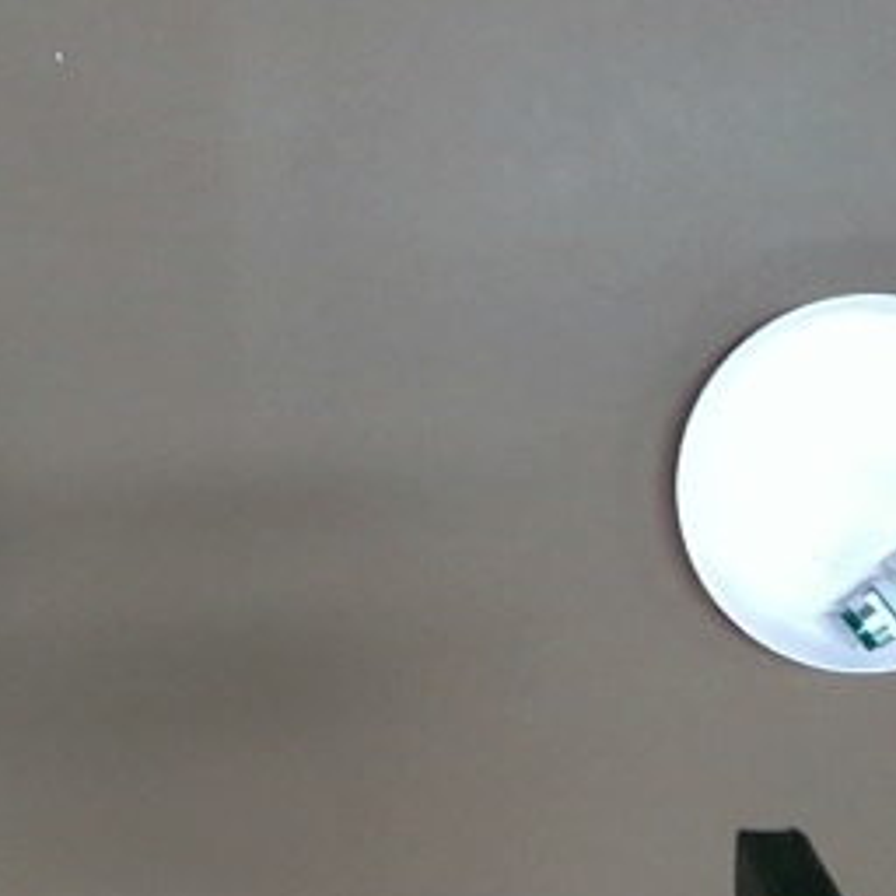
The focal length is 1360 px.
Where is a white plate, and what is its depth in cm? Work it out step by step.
Position in the image: (866, 421)
Edge pixels: (866, 295), (866, 670)
Span in pixels = 670 - 295 = 375 px
Physical span ~ 18.2 cm
Distance = focal length * physical span / span in pixels = 1360 * 18.2 / 375 = 66.0 cm
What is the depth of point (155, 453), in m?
0.67
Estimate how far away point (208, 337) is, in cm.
66.7
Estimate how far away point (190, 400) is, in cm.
66.9
